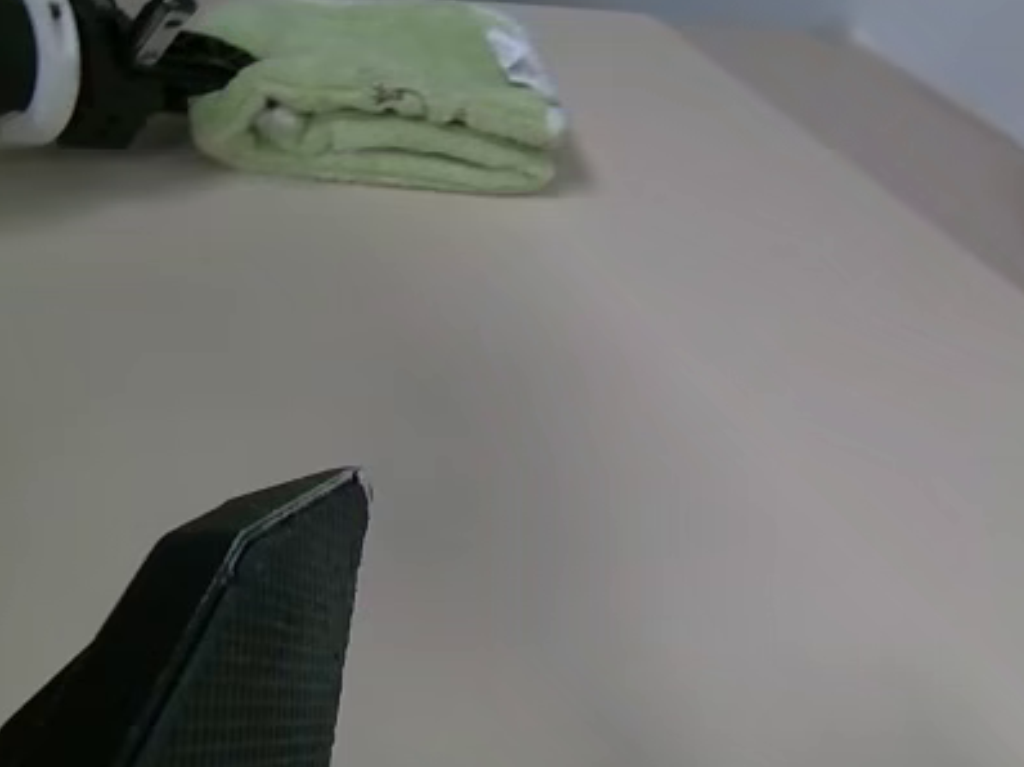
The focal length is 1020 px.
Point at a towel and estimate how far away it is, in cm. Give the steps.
Position in the image: (374, 88)
Opposite edges: (232, 78), (558, 105)
Apparent size = √((558 - 232)² + (105 - 78)²) = 327 px
Physical size ≈ 14.1 cm
Depth = focal length × physical size / apparent size = 1020 × 14.1 / 327 = 44.0 cm
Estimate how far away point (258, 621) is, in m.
0.07
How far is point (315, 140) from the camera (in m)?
0.44
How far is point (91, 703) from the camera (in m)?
0.06
